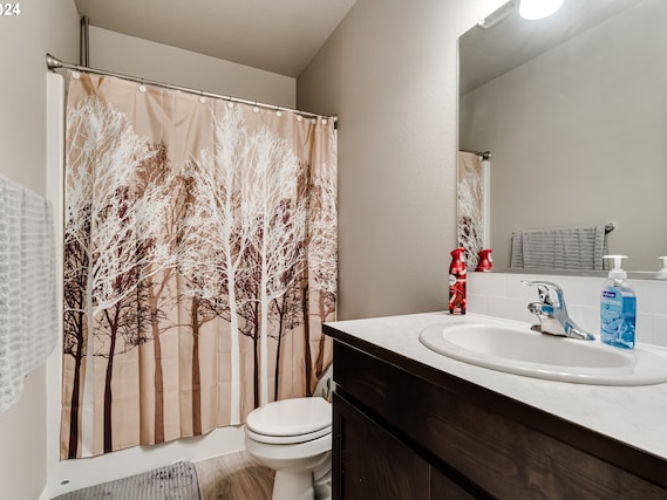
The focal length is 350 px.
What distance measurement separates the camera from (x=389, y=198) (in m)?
1.61

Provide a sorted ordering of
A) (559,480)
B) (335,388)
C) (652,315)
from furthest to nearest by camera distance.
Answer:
1. (335,388)
2. (652,315)
3. (559,480)

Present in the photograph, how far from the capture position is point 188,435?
1784 mm

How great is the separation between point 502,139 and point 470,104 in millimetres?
181

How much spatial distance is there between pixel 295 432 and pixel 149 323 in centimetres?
87

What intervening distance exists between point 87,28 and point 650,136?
2719mm

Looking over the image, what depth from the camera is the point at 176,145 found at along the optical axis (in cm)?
175

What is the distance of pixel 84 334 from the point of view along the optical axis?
1593 millimetres

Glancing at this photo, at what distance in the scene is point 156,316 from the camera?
1699 mm

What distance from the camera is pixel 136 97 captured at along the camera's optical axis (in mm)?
1673

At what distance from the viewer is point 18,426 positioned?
4.01 ft

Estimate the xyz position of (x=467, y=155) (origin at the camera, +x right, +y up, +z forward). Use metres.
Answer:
(0.48, 0.34, 1.25)

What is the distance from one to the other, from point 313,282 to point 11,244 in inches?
51.5

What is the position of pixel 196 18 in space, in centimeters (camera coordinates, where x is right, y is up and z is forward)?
(-79, 134, 204)

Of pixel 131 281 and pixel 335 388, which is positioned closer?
pixel 335 388

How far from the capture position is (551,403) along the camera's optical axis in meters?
0.49

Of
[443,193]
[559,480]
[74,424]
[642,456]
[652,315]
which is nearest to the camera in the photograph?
[642,456]

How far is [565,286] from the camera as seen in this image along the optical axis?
961 millimetres

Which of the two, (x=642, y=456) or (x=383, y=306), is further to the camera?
(x=383, y=306)

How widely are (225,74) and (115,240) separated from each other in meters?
1.52

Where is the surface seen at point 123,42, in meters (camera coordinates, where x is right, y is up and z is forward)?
(-1.31, 1.30, 2.22)

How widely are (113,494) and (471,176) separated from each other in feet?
6.65

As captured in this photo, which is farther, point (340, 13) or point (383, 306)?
point (340, 13)
